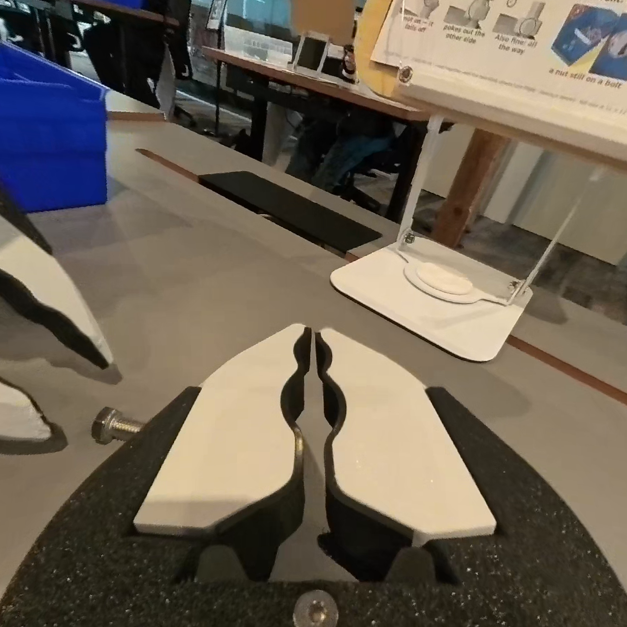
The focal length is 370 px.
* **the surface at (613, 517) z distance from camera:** 19.9 cm
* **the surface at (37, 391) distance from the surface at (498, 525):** 22.6 cm
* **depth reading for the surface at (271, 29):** 443.1 cm
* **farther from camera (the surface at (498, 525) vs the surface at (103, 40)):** the surface at (103, 40)
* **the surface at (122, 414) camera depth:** 19.1 cm
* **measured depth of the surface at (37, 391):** 19.7 cm
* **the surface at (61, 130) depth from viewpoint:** 34.3 cm
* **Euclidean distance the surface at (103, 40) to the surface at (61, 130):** 390.0 cm
